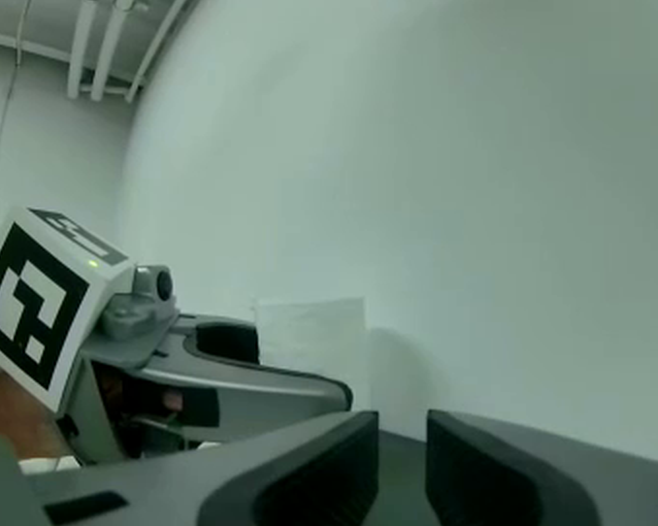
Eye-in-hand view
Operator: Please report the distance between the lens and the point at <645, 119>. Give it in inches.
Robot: 3.5 inches
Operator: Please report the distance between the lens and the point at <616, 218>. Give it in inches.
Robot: 4.0 inches
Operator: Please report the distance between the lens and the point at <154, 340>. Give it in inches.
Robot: 6.3 inches
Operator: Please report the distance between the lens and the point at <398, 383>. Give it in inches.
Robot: 7.3 inches
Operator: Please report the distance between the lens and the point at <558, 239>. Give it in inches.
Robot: 4.9 inches
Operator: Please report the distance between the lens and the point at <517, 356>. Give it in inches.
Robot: 5.3 inches
